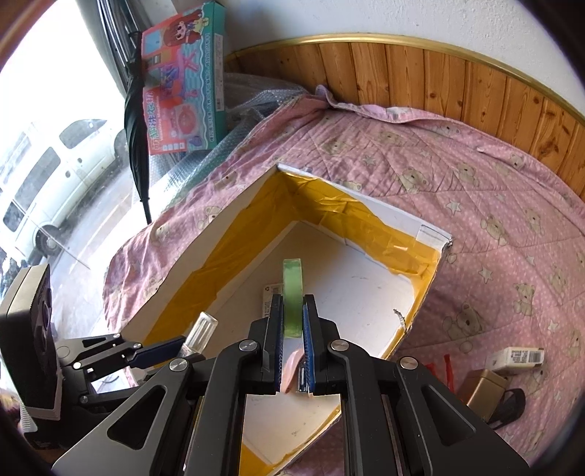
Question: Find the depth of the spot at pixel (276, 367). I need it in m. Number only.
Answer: 0.076

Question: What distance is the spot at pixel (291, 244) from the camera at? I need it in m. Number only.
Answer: 0.348

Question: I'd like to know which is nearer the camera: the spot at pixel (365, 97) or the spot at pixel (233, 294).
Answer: spot at pixel (233, 294)

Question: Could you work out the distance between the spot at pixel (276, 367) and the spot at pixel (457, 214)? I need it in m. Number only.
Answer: 0.364

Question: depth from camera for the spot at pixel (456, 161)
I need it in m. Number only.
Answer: 0.339

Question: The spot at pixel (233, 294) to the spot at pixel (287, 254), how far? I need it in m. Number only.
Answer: 0.103

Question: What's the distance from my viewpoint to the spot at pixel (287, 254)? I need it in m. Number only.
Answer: 0.342

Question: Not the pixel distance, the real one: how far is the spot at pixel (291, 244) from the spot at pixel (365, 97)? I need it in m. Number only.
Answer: 0.447

